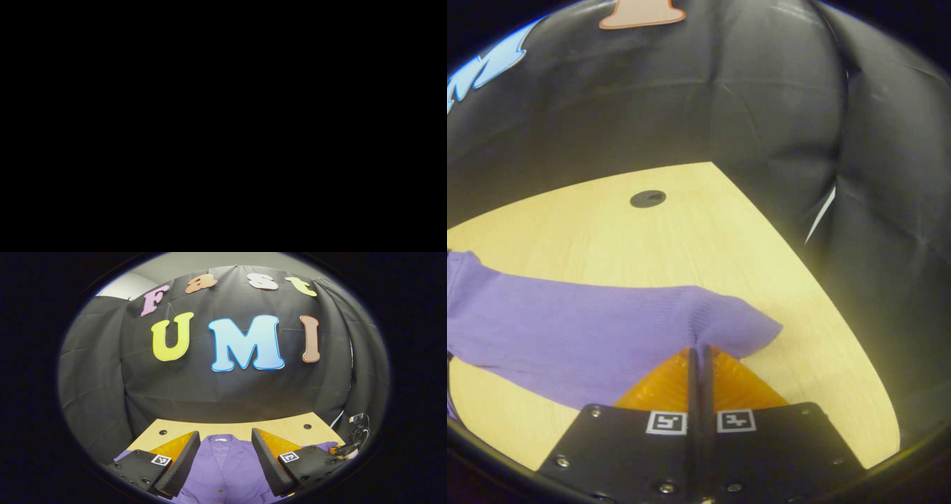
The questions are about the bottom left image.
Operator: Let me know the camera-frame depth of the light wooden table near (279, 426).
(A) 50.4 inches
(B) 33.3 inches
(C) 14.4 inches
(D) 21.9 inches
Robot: D
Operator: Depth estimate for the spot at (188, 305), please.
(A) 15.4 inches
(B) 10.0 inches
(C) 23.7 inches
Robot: C
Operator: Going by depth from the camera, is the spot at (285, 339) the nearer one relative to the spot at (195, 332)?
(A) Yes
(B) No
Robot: A
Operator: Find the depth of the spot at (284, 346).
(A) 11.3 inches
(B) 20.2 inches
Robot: B
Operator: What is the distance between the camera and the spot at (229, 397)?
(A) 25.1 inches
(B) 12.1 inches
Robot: A
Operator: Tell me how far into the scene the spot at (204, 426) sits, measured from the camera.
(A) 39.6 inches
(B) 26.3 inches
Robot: B
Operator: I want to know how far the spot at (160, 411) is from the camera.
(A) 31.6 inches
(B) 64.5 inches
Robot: A
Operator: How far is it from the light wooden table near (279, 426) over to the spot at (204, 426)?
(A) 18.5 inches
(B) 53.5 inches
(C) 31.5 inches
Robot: A
